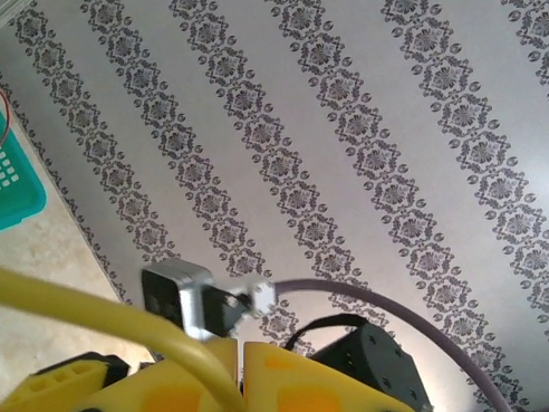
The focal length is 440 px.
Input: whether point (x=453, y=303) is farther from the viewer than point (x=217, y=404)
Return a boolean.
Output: True
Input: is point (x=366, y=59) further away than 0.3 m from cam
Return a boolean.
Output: True
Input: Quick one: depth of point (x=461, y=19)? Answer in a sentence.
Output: Point (x=461, y=19) sits 0.619 m from the camera.
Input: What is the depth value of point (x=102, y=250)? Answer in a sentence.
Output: The distance between the lens and point (x=102, y=250) is 0.790 m.
